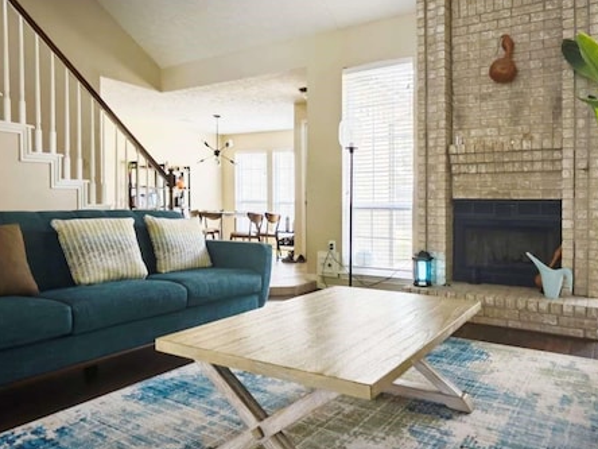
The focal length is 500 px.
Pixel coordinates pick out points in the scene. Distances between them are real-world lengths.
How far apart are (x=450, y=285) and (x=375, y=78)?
1955mm

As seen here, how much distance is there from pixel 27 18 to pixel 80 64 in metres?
1.42

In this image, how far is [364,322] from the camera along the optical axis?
197cm

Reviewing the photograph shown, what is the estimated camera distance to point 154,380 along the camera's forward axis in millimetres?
2471

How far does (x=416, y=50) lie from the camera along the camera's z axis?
407 centimetres

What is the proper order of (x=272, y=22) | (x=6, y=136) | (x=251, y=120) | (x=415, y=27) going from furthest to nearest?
(x=251, y=120), (x=415, y=27), (x=6, y=136), (x=272, y=22)

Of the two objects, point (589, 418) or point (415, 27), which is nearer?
point (589, 418)

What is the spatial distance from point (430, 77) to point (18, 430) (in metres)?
3.55

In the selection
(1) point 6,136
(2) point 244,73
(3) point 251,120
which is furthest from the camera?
(3) point 251,120

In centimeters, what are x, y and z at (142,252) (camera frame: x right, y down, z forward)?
(-103, 19, 330)

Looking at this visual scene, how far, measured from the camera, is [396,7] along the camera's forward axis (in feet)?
2.33

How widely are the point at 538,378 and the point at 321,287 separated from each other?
101 inches

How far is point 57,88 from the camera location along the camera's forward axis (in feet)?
15.5

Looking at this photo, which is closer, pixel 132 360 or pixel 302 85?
pixel 132 360

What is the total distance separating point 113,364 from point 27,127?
6.14 feet

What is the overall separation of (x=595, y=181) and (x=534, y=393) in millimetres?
1869

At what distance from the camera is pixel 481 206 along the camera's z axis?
13.0 feet

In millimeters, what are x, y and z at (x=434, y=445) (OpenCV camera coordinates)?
(496, 807, 1798)

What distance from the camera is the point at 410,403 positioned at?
7.10 feet

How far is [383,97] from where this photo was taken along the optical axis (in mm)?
4444

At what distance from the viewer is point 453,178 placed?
4039 mm

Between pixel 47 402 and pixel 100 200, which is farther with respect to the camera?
pixel 100 200

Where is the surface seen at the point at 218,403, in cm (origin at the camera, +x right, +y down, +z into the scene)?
(-35, 78, 218)
